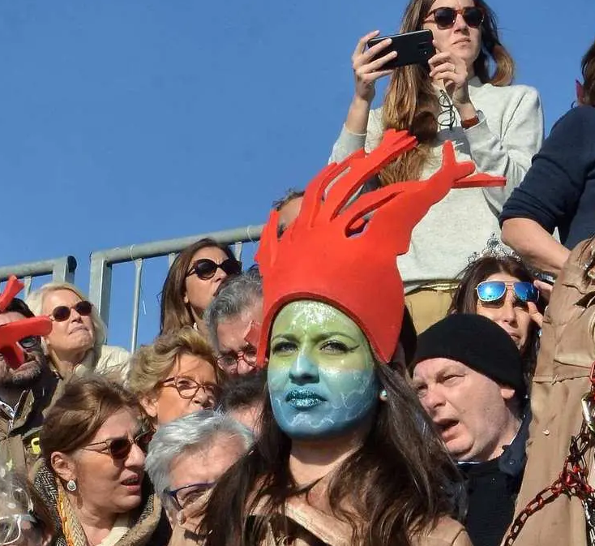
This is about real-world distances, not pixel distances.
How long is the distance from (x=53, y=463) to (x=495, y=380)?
64.9 inches

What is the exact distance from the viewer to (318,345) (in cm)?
417

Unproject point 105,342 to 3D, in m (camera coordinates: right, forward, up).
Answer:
(-0.98, 9.00, -0.35)

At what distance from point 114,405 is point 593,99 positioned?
6.44 feet

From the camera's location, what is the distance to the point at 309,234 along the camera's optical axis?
4345 mm

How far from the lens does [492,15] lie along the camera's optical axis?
24.2ft

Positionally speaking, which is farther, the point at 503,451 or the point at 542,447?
the point at 503,451

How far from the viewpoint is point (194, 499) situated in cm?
511

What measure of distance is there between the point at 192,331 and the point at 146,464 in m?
1.30

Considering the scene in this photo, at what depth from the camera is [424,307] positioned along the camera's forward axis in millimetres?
6894

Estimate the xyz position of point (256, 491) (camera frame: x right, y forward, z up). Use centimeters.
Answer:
(-9, 407, -50)

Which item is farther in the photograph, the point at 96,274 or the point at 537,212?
the point at 96,274

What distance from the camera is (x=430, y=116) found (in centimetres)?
679

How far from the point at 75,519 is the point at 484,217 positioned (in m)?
2.05

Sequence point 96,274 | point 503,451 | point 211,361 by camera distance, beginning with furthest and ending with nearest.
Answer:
point 96,274, point 211,361, point 503,451

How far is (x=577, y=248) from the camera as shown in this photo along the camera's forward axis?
15.3 feet

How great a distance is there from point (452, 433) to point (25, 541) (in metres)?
1.45

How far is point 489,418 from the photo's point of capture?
5.59 m

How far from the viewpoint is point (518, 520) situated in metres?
4.28

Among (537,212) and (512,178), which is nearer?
(537,212)

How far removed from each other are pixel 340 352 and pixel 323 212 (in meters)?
0.39

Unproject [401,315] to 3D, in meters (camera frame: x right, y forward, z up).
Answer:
(0.25, 4.34, -0.11)

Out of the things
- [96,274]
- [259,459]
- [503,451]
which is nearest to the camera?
[259,459]
